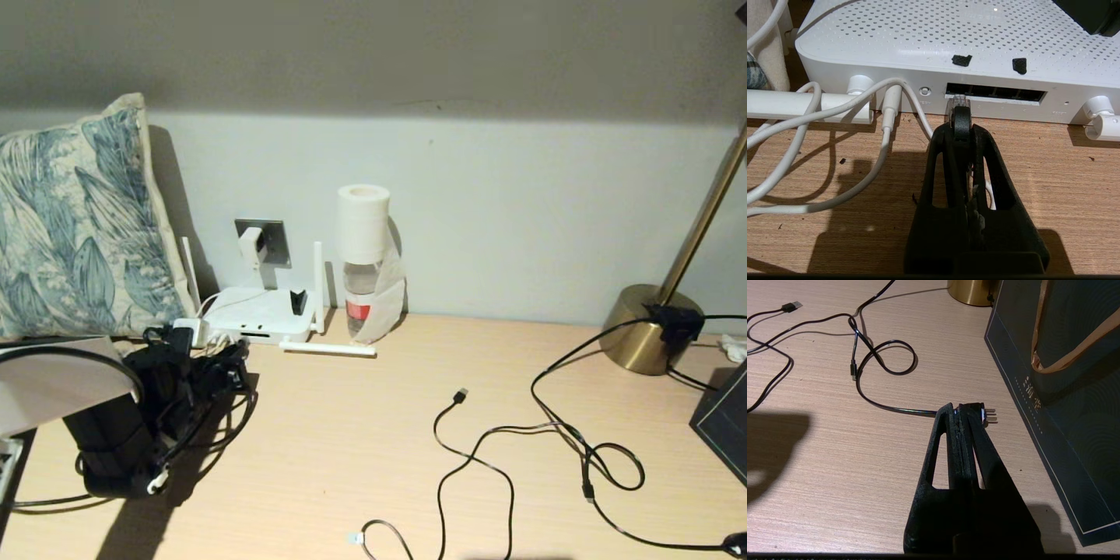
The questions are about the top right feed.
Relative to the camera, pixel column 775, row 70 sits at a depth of 5.1 inches.
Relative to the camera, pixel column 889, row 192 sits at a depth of 4.9 inches.
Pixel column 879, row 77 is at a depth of 5.2 inches.
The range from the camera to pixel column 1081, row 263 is 4.4 inches.
